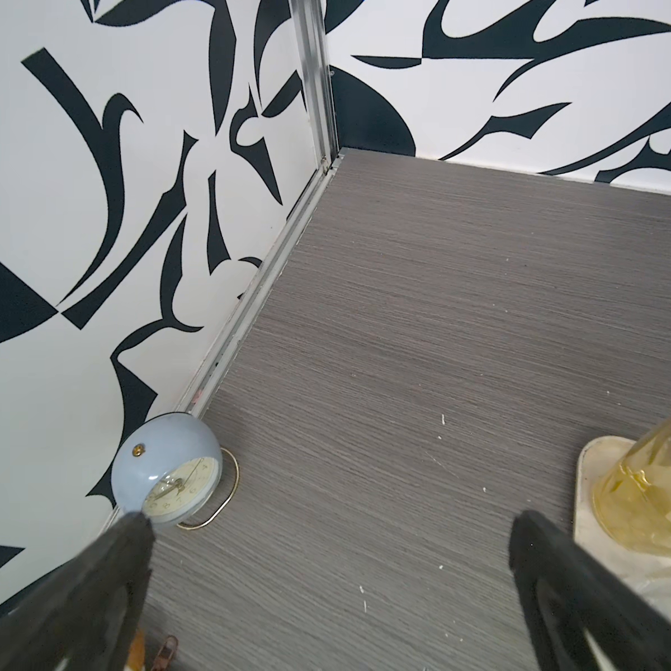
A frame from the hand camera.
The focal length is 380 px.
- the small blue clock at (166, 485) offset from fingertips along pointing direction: 6.1 inches
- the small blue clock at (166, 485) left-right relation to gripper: left
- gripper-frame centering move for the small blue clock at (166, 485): 4.9 inches left and 6.2 inches down
